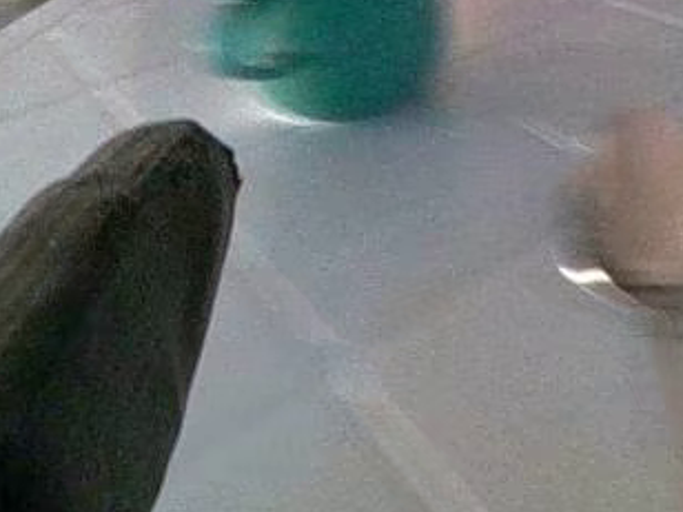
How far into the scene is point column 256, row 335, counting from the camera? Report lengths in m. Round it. 0.21 m
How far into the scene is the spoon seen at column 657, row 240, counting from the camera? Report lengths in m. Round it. 0.21 m
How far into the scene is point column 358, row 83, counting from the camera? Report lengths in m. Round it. 0.29 m
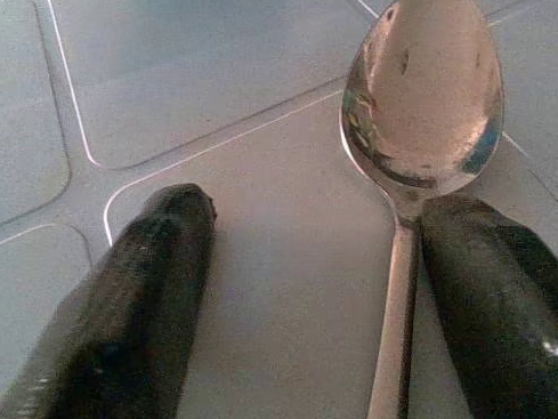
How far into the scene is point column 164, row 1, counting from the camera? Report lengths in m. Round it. 0.16 m
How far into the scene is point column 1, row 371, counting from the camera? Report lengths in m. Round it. 0.09 m
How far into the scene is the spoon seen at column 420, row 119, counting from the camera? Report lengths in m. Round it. 0.11 m
